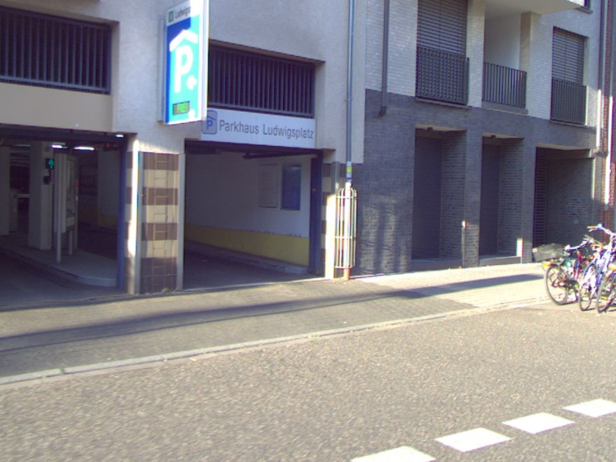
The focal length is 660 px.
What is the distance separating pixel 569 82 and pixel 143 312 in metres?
13.4

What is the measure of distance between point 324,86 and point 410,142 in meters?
2.42

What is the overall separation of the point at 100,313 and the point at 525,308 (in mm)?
5895

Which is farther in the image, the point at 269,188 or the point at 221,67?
the point at 269,188

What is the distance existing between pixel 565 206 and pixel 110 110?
14.1 metres

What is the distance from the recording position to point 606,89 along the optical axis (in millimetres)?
18219

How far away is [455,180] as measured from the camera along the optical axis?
1475 cm

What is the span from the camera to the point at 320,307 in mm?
8952

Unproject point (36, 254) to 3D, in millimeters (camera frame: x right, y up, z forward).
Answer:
(-5163, -436, 11977)

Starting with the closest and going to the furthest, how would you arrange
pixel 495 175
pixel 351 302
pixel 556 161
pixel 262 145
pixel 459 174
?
1. pixel 351 302
2. pixel 262 145
3. pixel 459 174
4. pixel 495 175
5. pixel 556 161

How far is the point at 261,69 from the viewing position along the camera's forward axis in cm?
1300

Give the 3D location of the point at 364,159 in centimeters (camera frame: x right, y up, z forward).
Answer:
(102, 127, 1229)

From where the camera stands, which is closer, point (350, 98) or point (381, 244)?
point (350, 98)

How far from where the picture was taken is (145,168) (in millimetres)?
9228

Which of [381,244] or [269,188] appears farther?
[269,188]

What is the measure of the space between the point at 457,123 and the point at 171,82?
23.5ft

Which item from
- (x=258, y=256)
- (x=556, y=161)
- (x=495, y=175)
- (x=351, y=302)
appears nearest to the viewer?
(x=351, y=302)

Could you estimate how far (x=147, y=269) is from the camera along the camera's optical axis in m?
9.37

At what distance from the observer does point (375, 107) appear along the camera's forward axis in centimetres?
1245

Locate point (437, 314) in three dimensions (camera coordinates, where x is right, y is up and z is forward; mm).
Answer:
(1693, -1066, 9067)

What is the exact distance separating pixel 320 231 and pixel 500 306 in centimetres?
365

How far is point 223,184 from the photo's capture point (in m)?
15.0

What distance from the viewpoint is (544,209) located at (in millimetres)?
19485
